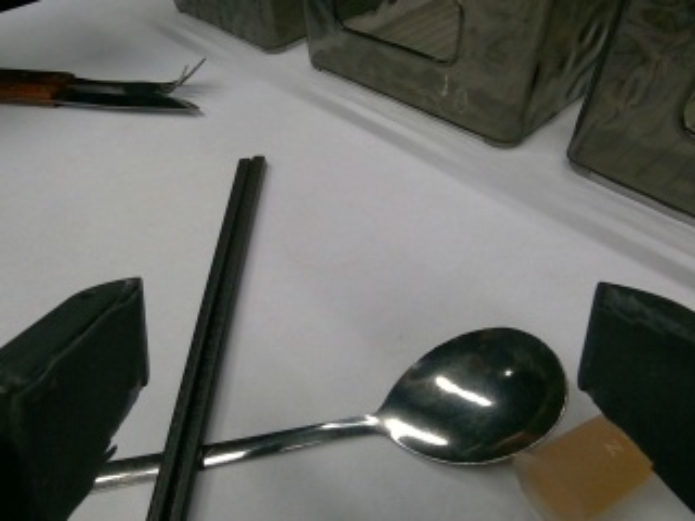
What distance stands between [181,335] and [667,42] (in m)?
0.192

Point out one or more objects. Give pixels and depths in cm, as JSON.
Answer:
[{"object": "steel spoon", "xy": [463, 396], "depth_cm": 12.9}]

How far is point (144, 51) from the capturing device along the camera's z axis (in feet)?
1.126

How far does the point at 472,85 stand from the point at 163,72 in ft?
0.700

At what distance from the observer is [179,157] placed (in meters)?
0.245

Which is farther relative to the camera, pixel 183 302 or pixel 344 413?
pixel 183 302

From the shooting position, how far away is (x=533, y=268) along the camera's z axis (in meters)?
0.177

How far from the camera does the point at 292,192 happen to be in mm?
218

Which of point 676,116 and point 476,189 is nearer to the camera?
point 676,116

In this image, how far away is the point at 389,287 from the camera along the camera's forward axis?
176 mm

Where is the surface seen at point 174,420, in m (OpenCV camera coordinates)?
(-0.054, 0.049, 0.142)

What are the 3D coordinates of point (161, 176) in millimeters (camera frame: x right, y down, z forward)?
(-95, -43, 234)

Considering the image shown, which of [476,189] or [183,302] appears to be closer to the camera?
[183,302]

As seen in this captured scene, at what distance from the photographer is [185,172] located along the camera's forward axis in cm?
23.5

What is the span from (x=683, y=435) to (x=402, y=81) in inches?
8.36

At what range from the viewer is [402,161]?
0.740 ft

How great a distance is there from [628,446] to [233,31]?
34.1 cm

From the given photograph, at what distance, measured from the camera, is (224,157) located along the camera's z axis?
24.1cm
